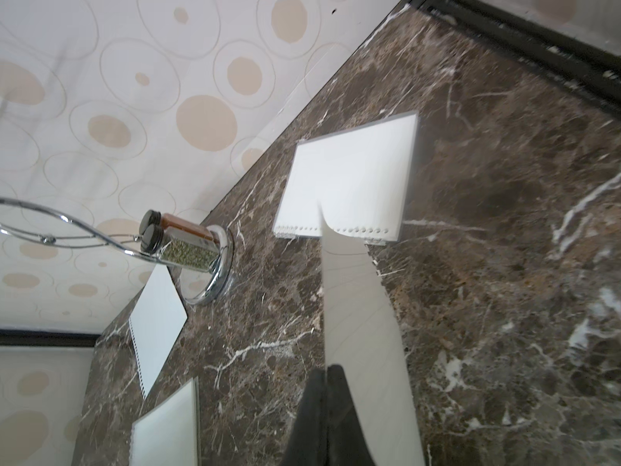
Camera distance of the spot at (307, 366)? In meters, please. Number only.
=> 0.304
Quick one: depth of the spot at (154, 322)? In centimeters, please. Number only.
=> 59.7
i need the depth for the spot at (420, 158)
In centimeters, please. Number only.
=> 29.0
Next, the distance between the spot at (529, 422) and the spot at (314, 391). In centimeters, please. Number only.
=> 19.3
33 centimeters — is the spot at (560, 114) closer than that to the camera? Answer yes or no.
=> yes
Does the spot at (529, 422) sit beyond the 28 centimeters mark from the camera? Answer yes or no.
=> no
